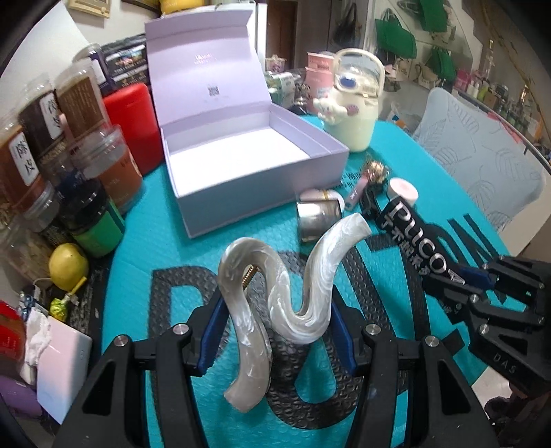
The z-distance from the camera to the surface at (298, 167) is 229mm.
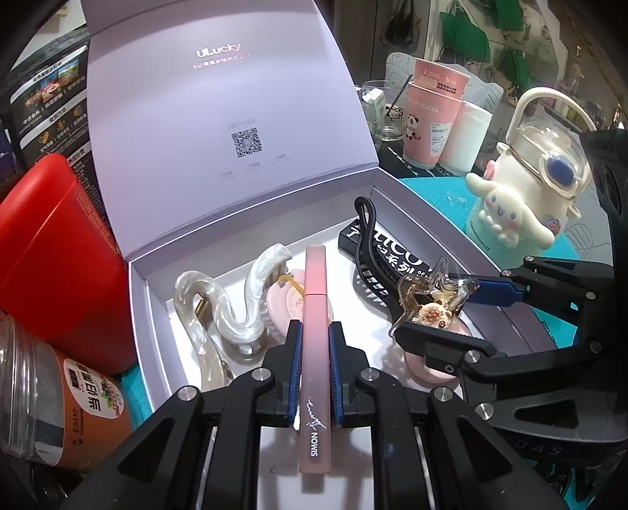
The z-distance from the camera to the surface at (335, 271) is 195mm.
